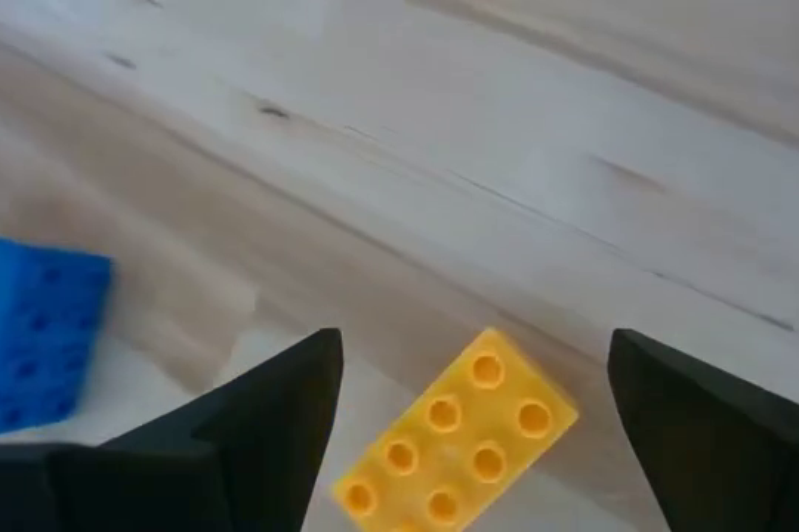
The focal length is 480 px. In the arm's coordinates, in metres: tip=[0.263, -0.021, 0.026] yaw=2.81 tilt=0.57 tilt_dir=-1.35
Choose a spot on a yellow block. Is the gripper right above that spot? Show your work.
Yellow block: at (456, 435)
Where the gripper would land: (492, 347)
Error right in the image ≈ -0.010 m
Error up in the image ≈ -0.023 m
Image right, in the arm's axes = (cos(yaw), sin(yaw)) = (cos(2.81), sin(2.81)) = (-0.946, 0.326)
Image up, in the arm's axes = (-sin(yaw), cos(yaw)) = (-0.326, -0.946)
Move = error right × image right + error up × image up = -0.010 × (-0.946, 0.326) + (-0.023) × (-0.326, -0.946) = (0.017, 0.018) m
Goal = tip + move = (0.263, -0.021) + (0.017, 0.018) = (0.280, -0.003) m
Length of the move = √(0.017² + 0.018²) = 0.025 m
Lined up (within 0.02 m)? 0.025 ≥ 0.02, so no
